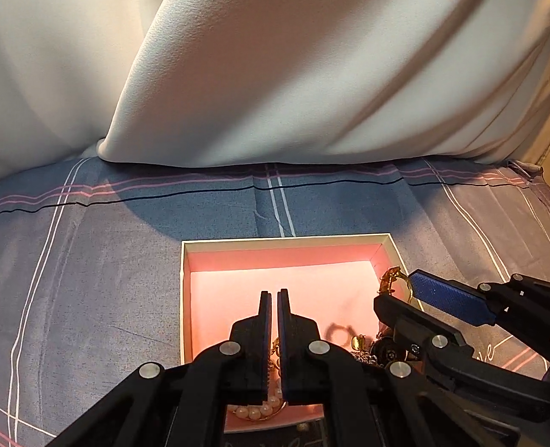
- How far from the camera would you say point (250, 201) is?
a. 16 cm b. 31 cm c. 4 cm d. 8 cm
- b
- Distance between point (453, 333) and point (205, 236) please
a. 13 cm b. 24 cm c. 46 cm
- b
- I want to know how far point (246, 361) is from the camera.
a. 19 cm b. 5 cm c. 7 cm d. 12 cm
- c
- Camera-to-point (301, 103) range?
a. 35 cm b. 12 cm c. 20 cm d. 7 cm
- c
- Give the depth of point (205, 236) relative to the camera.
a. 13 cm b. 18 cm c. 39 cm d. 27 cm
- d
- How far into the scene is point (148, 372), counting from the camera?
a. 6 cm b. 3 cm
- a
